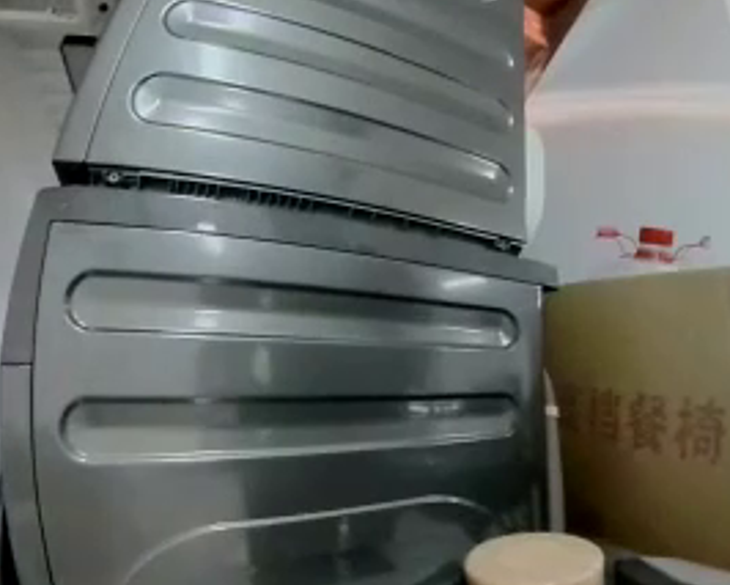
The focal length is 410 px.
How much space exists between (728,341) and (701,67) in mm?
1121

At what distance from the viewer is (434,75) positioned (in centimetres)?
46.9

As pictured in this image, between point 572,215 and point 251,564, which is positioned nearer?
point 251,564

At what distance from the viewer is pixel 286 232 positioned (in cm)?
38.2

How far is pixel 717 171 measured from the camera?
2.860 feet

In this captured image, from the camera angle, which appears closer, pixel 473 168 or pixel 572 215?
pixel 473 168

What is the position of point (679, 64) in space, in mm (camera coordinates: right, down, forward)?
(914, -806, 1027)

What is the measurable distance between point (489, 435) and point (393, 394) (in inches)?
4.51

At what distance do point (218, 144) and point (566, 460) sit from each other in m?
0.655

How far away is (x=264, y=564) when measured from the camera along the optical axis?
1.032 ft

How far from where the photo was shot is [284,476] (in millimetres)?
337

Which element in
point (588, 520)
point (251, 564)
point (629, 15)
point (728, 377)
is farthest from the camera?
point (629, 15)

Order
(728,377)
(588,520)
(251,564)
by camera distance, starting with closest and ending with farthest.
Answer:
1. (251,564)
2. (728,377)
3. (588,520)

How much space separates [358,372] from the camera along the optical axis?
1.229 feet

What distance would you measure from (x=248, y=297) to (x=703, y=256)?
0.639m

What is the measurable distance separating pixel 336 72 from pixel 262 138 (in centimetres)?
10.7

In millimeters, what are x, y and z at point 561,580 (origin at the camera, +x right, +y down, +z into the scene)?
(35, 59, 65)

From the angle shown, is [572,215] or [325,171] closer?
[325,171]

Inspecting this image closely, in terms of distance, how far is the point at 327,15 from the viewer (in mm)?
439

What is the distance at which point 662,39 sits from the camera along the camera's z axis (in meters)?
1.100

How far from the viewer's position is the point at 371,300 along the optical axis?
1.293 feet

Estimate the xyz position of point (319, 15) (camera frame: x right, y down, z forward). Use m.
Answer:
(-0.066, -0.290, 0.437)

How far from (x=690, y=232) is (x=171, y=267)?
121.0 cm
